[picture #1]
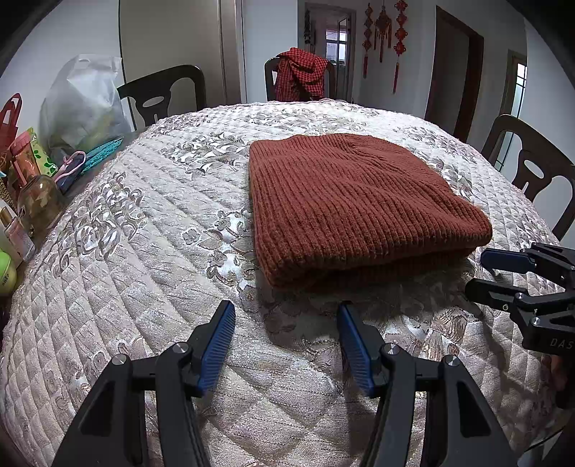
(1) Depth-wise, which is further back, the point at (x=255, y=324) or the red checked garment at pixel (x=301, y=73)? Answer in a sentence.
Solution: That's the red checked garment at pixel (x=301, y=73).
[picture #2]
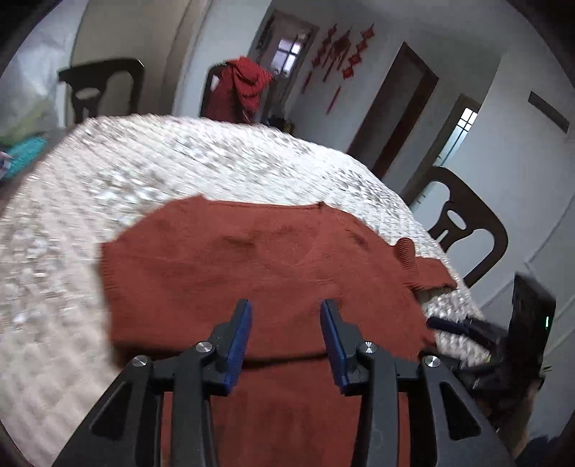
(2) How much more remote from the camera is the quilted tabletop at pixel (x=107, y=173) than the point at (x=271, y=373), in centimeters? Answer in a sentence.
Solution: My estimate is 9.2 centimeters.
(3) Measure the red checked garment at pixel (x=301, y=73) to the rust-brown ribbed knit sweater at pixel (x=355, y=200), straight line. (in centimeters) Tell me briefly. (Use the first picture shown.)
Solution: Around 117.7 centimeters, point to point.
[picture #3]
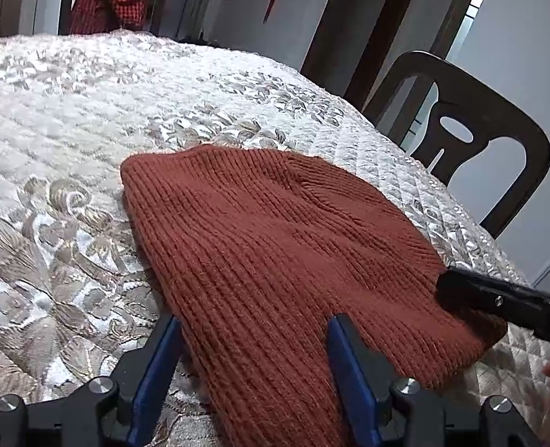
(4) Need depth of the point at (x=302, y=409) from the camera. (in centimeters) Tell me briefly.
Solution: 10.1 centimeters from the camera.
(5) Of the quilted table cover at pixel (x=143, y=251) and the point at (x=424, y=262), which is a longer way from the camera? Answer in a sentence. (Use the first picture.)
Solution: The quilted table cover at pixel (x=143, y=251) sits farther back.
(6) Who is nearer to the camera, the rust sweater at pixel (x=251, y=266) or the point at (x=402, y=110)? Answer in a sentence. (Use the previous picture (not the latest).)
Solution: The rust sweater at pixel (x=251, y=266) is closest.
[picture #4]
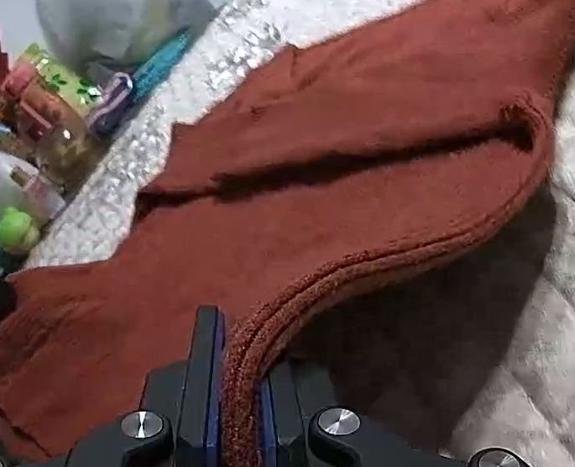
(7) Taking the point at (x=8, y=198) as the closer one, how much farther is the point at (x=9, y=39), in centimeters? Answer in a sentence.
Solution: The gap is 28.8 centimeters.
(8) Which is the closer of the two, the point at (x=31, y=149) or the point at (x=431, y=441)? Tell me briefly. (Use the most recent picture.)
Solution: The point at (x=431, y=441), I think.
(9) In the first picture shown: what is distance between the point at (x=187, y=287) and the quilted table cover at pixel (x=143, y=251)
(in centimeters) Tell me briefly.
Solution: Close to 6.3 centimeters.
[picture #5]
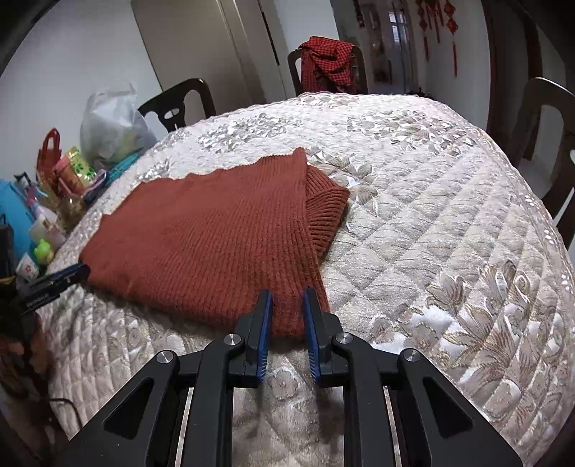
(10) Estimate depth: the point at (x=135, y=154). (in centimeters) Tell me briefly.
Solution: Close to 66.3 centimeters.
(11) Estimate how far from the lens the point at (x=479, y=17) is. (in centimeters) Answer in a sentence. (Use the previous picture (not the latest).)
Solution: Its depth is about 29.1 centimeters.
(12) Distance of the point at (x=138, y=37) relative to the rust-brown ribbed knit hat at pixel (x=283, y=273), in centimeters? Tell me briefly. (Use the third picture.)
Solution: Roughly 60.0 centimeters in a straight line.
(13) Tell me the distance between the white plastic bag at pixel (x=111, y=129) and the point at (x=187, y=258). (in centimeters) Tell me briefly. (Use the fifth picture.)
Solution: Just about 87.4 centimeters.
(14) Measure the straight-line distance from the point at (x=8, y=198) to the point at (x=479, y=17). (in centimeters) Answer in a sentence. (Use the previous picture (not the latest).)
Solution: I get 65.0 centimeters.
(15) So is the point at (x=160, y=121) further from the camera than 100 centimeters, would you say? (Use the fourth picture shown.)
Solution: no
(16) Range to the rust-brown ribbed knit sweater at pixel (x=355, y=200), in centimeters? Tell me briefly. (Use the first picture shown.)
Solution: Close to 12.7 centimeters.
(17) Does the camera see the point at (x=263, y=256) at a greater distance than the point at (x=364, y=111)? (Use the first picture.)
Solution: no
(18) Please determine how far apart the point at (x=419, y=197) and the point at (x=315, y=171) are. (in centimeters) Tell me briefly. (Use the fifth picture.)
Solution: Around 10.5 centimeters, point to point.
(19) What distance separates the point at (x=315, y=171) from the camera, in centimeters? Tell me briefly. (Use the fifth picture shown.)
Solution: Roughly 20.8 centimeters.
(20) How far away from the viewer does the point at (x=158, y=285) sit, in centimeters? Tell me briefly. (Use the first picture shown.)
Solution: Approximately 13.9 centimeters.
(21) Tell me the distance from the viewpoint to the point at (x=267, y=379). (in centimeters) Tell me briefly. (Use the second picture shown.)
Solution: 14.8 centimeters from the camera.
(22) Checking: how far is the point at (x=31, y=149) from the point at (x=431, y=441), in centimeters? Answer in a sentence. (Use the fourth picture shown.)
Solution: My estimate is 81.1 centimeters.
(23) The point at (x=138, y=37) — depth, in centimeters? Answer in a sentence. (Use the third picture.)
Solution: It's roughly 52.8 centimeters from the lens.
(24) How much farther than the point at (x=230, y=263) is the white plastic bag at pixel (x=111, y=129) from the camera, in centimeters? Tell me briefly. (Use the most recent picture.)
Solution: By about 43.5 centimeters.
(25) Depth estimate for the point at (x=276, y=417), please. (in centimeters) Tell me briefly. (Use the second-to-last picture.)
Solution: 9.5 centimeters.
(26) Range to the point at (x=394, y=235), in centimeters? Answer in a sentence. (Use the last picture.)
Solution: I'd say 15.9 centimeters.
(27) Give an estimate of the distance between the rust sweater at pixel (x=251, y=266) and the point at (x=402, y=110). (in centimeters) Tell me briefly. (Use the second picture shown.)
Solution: Around 334.2 centimeters.
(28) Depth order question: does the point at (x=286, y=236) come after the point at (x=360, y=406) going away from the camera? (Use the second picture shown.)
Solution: yes
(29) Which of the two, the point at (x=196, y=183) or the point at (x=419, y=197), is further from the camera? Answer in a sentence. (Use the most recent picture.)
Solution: The point at (x=196, y=183) sits farther back.
